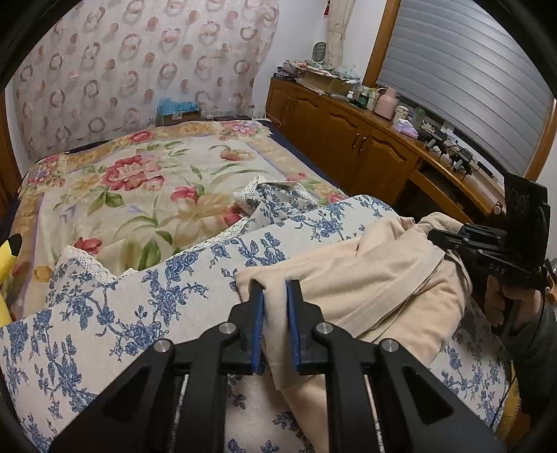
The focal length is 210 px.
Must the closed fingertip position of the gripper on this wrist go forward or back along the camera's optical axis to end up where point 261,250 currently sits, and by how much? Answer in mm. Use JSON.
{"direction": "forward", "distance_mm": 76}

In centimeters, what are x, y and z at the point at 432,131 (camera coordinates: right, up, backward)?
(97.3, 61.9, -96.0)

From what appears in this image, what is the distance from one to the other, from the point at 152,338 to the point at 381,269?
0.18m

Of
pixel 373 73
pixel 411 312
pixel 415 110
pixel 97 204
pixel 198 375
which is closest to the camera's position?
pixel 198 375

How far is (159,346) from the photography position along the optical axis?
0.201 ft

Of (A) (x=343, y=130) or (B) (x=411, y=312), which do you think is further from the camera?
(A) (x=343, y=130)

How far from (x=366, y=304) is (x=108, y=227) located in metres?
0.64

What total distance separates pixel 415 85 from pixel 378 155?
0.77 metres

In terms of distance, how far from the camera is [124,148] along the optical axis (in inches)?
30.25

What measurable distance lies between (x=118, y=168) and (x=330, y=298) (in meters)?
0.92

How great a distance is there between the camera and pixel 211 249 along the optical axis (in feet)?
0.64

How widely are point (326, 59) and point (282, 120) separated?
0.73 metres

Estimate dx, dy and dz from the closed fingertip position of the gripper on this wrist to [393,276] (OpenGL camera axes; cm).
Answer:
(8.8, 0.1, -1.1)

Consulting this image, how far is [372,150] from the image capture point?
1131 mm

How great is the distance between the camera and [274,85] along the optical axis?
165.5cm

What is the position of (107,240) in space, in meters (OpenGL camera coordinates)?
(-0.446, -0.025, -0.436)

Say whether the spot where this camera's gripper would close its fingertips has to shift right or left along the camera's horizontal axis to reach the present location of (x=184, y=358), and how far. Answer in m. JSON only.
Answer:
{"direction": "left", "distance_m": 0.033}

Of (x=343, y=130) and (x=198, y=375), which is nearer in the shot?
(x=198, y=375)

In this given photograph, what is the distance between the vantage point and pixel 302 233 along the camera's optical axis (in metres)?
0.23

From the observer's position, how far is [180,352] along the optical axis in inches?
2.54

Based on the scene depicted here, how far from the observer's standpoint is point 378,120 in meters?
1.12

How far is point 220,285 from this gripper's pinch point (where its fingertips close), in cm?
6.4

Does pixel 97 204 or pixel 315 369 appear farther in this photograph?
pixel 97 204

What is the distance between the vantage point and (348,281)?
139 millimetres

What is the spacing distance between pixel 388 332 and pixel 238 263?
5.54 inches

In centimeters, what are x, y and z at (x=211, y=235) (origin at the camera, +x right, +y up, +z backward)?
(-16.5, -1.1, -53.0)

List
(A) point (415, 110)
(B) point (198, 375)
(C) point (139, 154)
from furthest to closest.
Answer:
(A) point (415, 110)
(C) point (139, 154)
(B) point (198, 375)
